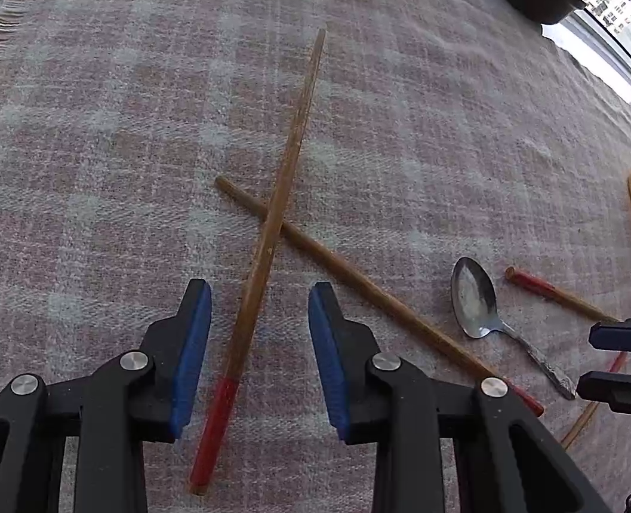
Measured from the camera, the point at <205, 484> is 11.2 cm away.
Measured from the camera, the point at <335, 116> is 17.3 cm away.
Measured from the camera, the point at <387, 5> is 21.7 cm away.
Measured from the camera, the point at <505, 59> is 26.2 cm away.
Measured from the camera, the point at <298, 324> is 14.2 cm away.
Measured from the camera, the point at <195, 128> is 14.4 cm away.
